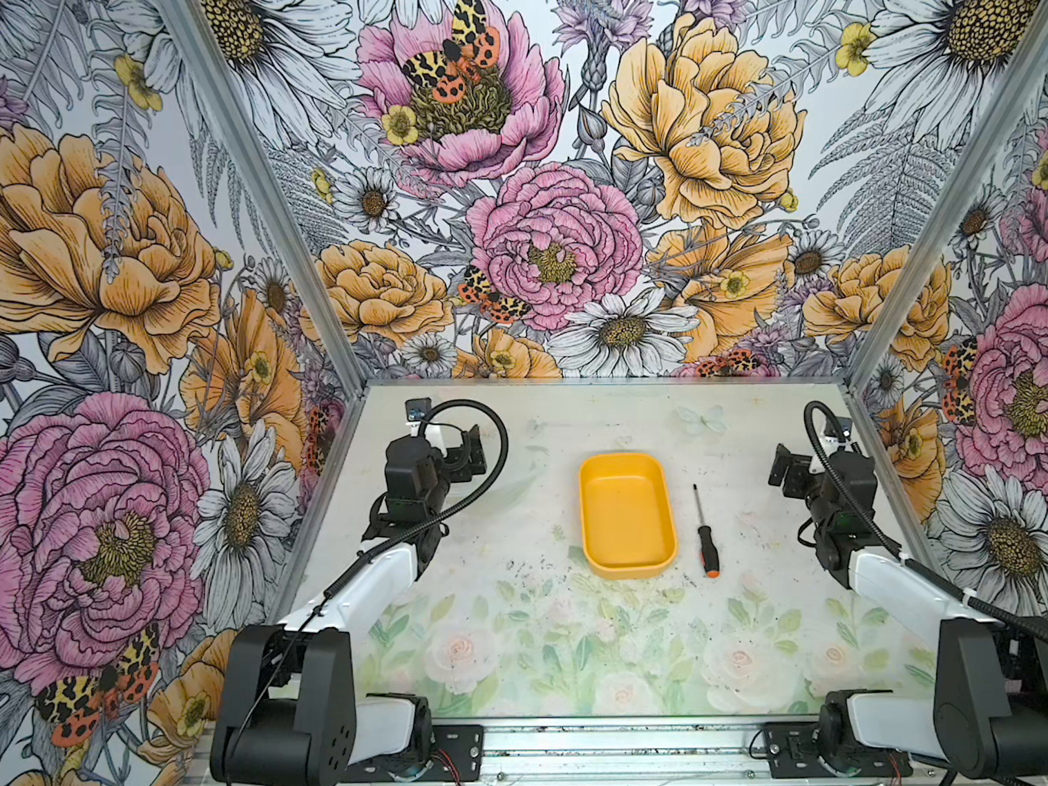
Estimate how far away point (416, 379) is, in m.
1.279
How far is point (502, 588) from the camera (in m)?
0.916
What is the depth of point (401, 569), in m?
0.615
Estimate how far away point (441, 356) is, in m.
1.226
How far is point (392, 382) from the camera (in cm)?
127.2
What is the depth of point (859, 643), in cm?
85.9
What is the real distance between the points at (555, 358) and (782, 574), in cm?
66.9
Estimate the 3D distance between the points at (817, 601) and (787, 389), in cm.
52.7
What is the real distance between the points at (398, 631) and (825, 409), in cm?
74.8
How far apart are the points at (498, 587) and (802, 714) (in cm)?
52.1
